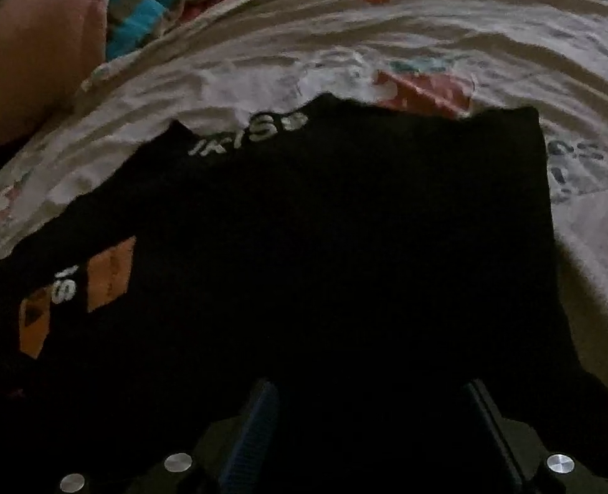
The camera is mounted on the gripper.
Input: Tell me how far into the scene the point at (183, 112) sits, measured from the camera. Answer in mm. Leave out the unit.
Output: 355
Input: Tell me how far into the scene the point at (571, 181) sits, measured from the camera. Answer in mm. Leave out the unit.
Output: 163
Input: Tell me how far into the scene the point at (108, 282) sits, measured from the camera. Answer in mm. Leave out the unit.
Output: 219
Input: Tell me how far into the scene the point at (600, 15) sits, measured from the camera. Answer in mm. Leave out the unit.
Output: 273
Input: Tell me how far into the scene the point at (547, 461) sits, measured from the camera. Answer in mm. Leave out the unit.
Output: 61
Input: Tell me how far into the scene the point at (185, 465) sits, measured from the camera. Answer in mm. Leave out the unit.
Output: 73
